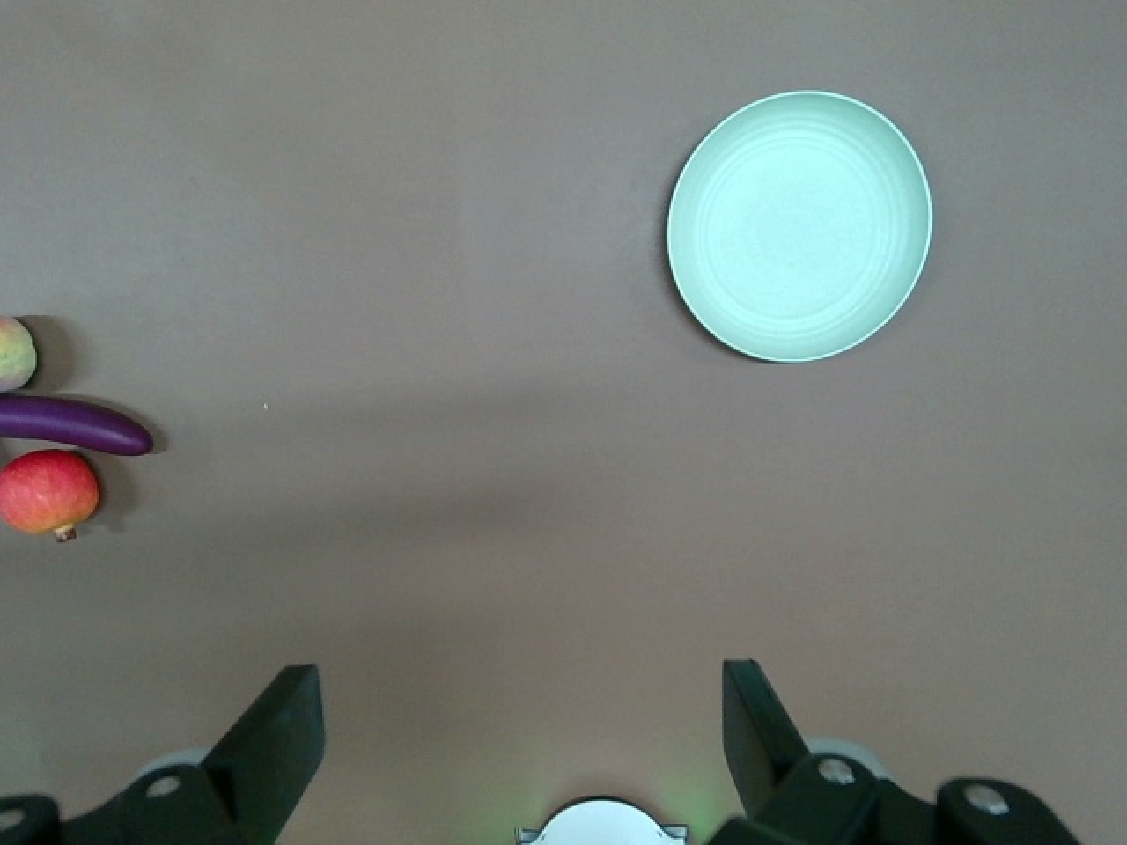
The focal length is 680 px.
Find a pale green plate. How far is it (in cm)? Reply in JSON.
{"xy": [800, 210], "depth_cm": 59.0}
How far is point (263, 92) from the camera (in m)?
0.591
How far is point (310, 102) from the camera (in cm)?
59.2
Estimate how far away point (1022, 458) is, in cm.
62.9
